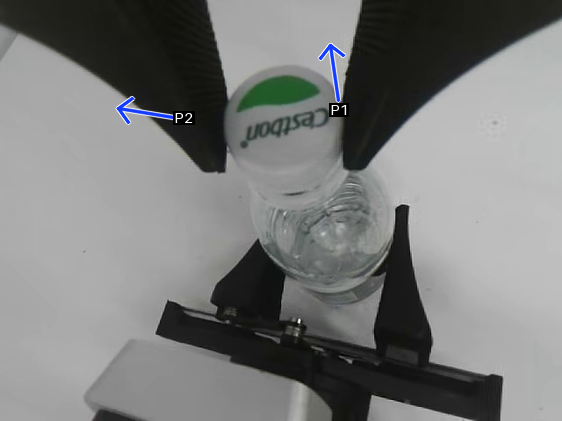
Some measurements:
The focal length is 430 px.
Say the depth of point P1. 0.315 m
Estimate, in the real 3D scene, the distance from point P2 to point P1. 0.171 m
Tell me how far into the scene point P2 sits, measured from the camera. 0.343 m
